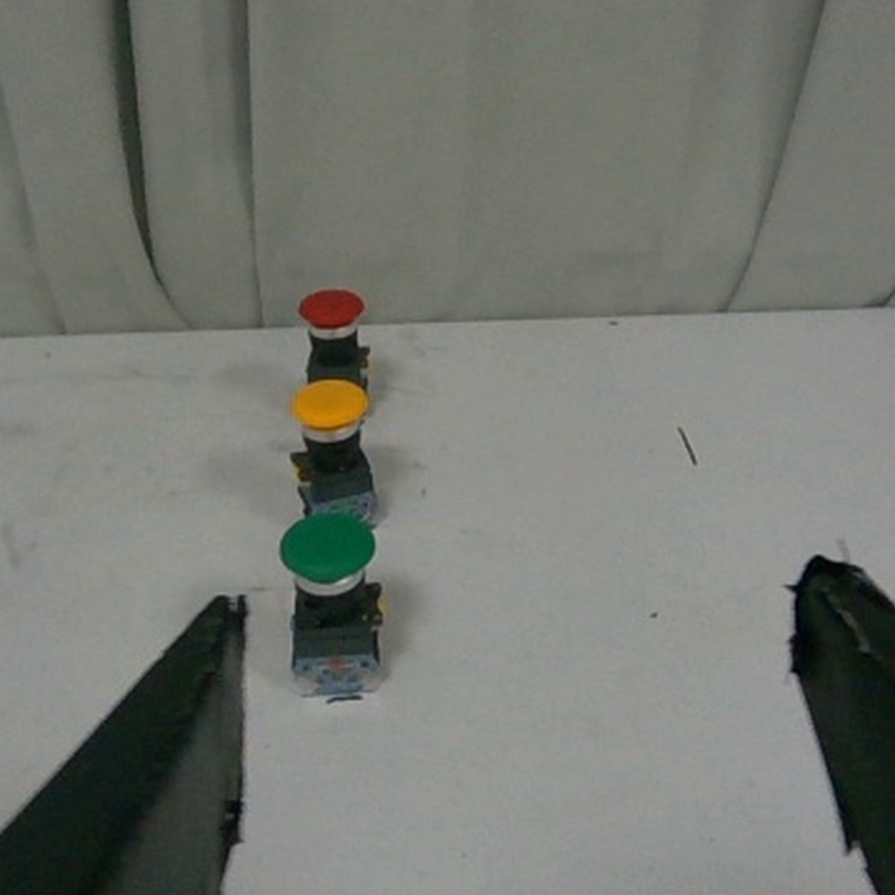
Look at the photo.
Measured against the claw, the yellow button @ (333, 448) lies left.
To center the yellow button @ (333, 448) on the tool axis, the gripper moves 40 millimeters left and 203 millimeters down.
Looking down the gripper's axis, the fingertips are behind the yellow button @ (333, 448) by 331 millimeters.
